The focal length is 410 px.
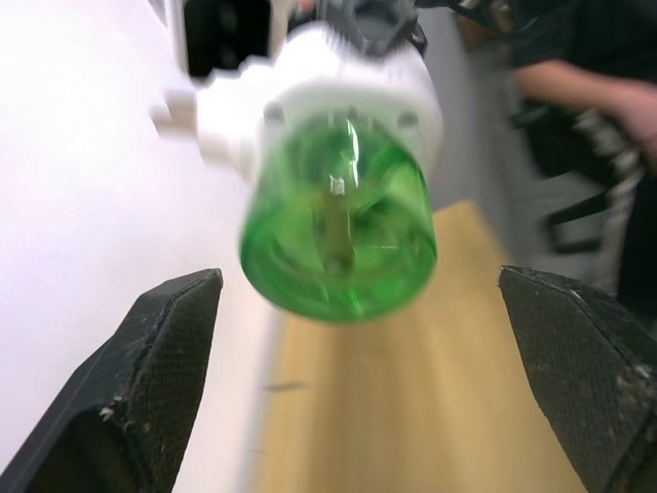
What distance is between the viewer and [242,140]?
12.0 cm

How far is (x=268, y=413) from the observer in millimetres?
420

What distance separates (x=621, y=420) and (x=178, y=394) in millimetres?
72

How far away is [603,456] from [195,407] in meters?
0.07

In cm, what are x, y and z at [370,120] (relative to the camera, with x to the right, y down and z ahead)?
(1.1, -3.3, 10.7)

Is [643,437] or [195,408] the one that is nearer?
[643,437]

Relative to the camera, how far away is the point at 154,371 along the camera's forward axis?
0.211 feet

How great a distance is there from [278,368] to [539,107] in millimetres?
811

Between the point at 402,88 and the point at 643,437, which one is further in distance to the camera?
the point at 402,88

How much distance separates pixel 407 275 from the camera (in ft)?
0.33

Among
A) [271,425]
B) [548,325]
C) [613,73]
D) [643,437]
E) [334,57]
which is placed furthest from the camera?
[613,73]

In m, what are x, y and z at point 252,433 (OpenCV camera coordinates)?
(-0.080, 0.201, 0.430)

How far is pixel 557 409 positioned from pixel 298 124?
0.09 m

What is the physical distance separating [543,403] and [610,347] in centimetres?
2.5

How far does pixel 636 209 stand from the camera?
2.776 feet

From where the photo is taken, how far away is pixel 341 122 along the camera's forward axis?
0.335 ft

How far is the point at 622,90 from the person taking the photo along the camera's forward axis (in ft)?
2.67

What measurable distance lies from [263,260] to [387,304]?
3.4cm

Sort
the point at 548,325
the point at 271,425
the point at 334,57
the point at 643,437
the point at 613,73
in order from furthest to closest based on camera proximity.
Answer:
the point at 613,73
the point at 271,425
the point at 334,57
the point at 548,325
the point at 643,437

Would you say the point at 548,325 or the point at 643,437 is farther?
the point at 548,325

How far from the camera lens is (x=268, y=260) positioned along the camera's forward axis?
0.327ft

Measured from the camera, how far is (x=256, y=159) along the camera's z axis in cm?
11.6

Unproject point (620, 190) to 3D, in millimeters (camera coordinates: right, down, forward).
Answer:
(634, -117, 861)
